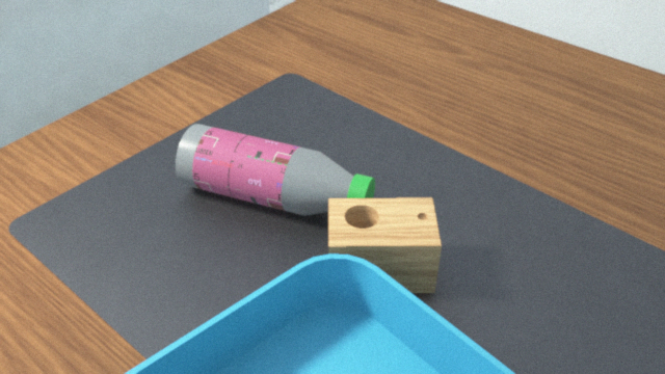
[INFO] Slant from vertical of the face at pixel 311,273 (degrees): 0
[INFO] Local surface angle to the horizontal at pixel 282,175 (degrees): 46
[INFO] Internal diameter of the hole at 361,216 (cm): 2.4
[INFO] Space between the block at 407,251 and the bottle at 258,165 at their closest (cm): 1.1
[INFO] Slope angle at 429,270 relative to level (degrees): 90
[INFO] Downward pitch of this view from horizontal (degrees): 40
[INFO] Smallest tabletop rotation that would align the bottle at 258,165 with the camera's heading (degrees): 70
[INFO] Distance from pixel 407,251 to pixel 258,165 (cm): 13.5
